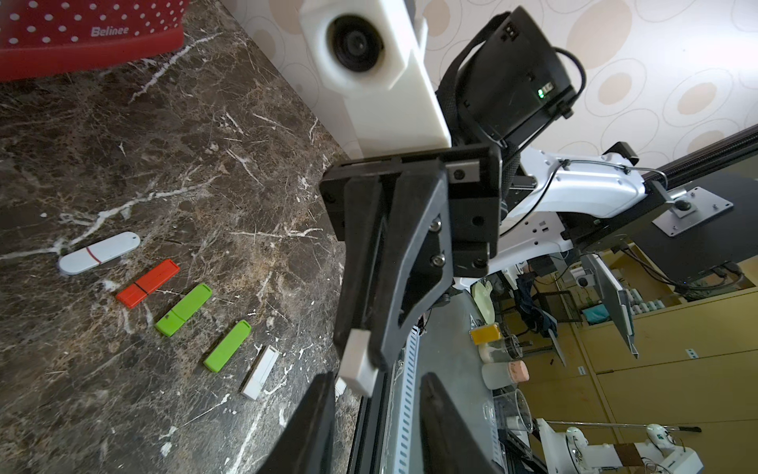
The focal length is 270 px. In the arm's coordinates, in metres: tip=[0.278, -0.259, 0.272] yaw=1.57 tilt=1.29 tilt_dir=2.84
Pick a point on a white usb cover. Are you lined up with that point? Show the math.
White usb cover: at (264, 364)
Where the gripper would land if lowered vertically: (159, 438)
Error right in the image ≈ 0.078 m
Error up in the image ≈ 0.073 m
Image right, in the arm's axes = (cos(yaw), sin(yaw)) = (cos(1.57), sin(1.57)) = (0.001, 1.000)
Image up, in the arm's axes = (-sin(yaw), cos(yaw)) = (-1.000, 0.001)
Move = error right × image right + error up × image up = 0.078 × (0.001, 1.000) + 0.073 × (-1.000, 0.001) = (-0.073, 0.078) m
New position = tip + move = (0.278, -0.259) + (-0.073, 0.078) = (0.205, -0.181) m
Distance to move = √((-0.073)² + 0.078²) = 0.107 m
Lined up (within 0.02 m)? 0.107 ≥ 0.02, so no
